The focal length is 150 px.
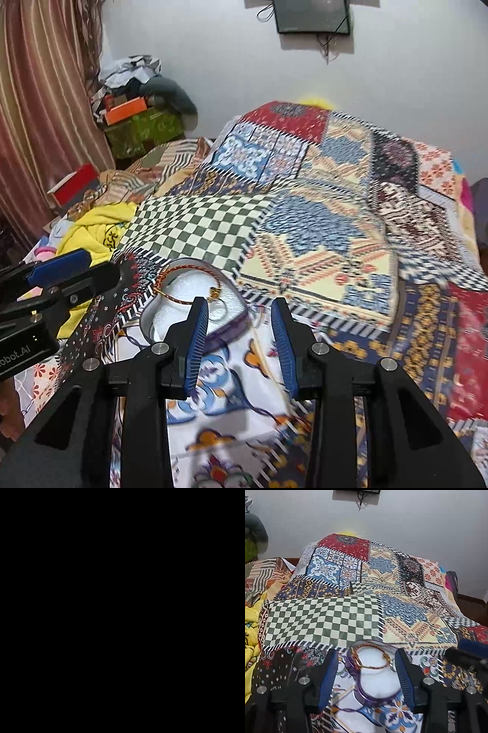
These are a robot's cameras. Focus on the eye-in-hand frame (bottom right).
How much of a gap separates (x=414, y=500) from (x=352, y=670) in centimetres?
150.3

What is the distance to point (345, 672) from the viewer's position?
21.6 centimetres

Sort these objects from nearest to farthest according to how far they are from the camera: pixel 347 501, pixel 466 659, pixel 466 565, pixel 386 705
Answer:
pixel 466 659 < pixel 386 705 < pixel 347 501 < pixel 466 565

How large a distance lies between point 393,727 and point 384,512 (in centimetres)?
148.6

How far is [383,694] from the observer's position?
0.554 feet

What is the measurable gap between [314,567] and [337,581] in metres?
0.102

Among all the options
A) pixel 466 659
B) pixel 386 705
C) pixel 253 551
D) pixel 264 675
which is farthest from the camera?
pixel 253 551

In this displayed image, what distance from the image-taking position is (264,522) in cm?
107.8

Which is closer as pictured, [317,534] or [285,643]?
[285,643]

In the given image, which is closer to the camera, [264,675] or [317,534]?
[264,675]

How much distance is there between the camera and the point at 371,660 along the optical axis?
216 millimetres

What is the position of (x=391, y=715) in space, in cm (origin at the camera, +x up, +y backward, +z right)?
(-14.4, -16.8, 3.5)

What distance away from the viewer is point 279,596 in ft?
1.428

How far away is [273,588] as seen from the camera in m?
0.469

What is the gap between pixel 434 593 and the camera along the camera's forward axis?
0.664m

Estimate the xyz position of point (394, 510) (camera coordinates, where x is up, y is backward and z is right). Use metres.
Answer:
(0.948, -1.144, 0.256)

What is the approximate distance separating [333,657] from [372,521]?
1.425 metres

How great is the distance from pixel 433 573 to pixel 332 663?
2.569 feet

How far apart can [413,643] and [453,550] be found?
1616 millimetres

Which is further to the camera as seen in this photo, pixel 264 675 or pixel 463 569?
pixel 463 569

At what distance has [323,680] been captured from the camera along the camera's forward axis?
0.078 metres

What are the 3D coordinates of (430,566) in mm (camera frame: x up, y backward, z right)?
(256, -754, 361)

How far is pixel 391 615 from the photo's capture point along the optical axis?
0.997ft
